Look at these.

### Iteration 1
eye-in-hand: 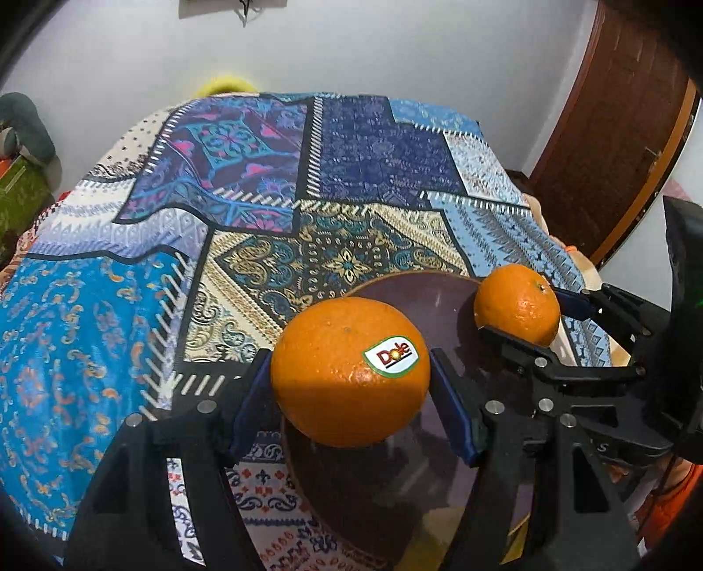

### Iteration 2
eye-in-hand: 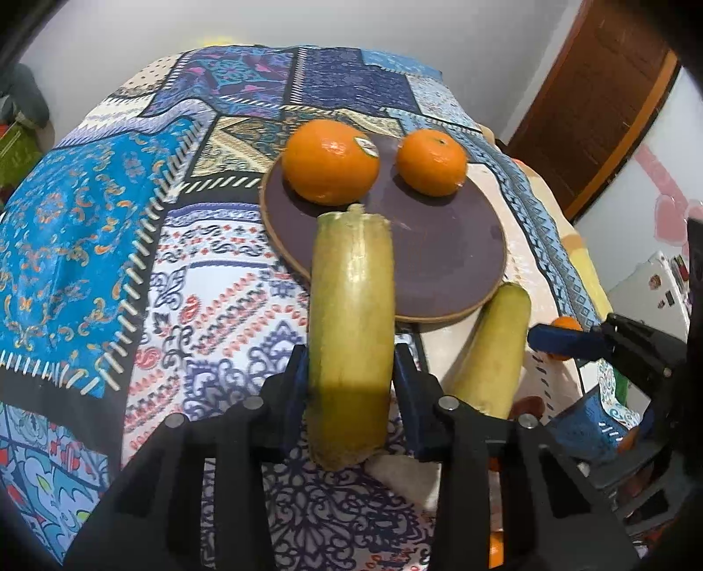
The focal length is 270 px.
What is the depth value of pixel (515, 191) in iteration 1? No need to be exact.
Roughly 35cm
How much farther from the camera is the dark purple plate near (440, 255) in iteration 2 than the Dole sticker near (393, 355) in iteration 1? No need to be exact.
10cm
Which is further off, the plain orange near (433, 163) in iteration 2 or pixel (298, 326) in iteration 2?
The plain orange near (433, 163) in iteration 2
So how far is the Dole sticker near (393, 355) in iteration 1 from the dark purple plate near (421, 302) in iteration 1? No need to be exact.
Roughly 10cm
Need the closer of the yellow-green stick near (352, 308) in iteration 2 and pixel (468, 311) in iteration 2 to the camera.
The yellow-green stick near (352, 308) in iteration 2
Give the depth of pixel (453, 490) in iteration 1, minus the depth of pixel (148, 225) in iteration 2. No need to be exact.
-3cm
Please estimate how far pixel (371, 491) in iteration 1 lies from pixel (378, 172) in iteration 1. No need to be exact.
Roughly 31cm
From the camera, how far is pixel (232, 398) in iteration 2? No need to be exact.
Roughly 11cm
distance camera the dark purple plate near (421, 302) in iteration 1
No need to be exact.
Roughly 18cm
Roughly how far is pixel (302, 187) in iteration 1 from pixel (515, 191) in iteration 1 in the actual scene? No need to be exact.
Roughly 32cm
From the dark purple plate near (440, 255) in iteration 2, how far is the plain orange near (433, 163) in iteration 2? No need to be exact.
Roughly 7cm
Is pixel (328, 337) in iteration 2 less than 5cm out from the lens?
No
